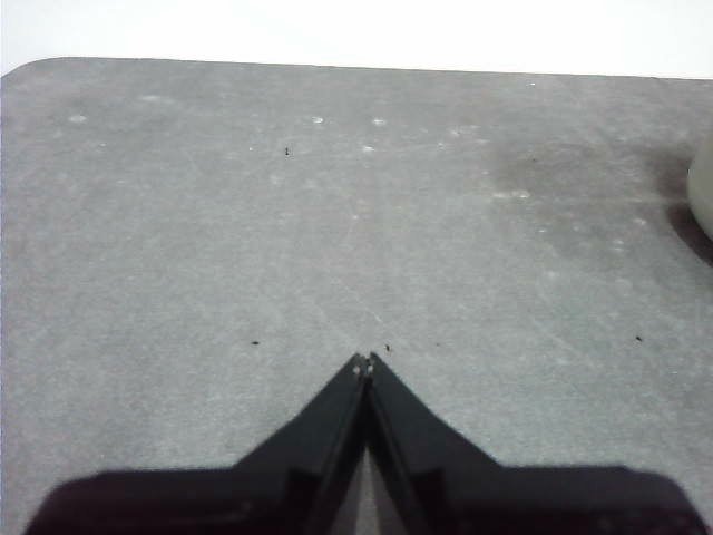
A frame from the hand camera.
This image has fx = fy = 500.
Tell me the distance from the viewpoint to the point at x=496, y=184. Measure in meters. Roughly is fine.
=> Roughly 0.44 m.
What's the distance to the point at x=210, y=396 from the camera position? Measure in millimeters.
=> Roughly 248 mm.
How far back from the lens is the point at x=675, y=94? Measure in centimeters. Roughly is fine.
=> Roughly 66 cm.
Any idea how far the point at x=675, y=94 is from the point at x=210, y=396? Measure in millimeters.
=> Roughly 700 mm.
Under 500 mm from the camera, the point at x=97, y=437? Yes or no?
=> Yes.
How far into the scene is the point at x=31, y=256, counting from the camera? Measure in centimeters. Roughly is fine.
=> Roughly 32 cm.
